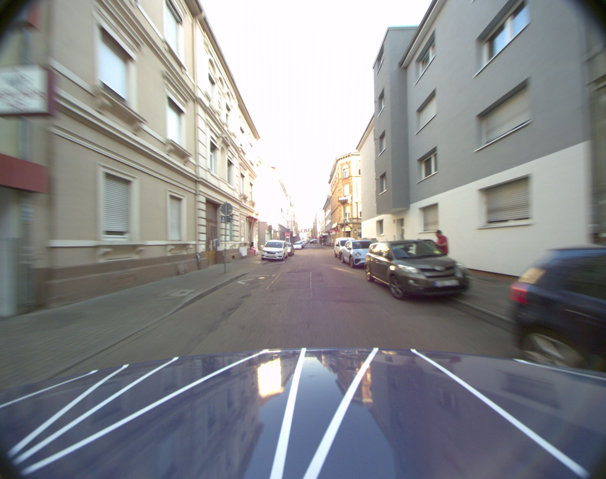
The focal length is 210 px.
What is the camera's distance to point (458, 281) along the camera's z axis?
471 centimetres

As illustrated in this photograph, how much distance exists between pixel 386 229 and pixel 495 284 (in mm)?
9742

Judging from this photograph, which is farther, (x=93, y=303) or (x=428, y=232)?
(x=428, y=232)

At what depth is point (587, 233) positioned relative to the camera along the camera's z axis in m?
4.57

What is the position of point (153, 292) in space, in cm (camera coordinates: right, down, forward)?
(-474, 161, 672)

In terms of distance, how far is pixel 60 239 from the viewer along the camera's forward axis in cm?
498

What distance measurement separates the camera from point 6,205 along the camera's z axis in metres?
4.19

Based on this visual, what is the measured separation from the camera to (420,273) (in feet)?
16.7

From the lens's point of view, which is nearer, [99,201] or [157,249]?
[99,201]

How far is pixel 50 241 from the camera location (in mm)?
4790

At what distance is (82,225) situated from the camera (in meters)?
5.47

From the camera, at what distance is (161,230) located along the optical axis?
843 centimetres

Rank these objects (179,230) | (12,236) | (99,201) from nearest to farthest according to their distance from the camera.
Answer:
(12,236) < (99,201) < (179,230)

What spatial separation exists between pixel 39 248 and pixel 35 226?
18.3 inches

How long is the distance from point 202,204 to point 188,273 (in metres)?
3.72

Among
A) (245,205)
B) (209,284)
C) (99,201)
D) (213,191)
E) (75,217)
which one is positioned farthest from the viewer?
(245,205)

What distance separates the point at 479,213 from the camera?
748 centimetres

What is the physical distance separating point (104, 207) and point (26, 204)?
69.7 inches

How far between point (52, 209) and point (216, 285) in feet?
15.1

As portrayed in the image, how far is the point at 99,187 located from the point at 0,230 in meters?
2.21

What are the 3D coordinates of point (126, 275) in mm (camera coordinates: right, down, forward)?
(-5531, 1059, 6628)

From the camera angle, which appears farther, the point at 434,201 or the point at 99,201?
the point at 434,201

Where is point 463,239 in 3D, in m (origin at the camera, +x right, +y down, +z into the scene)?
(6.18, -0.11, 8.23)
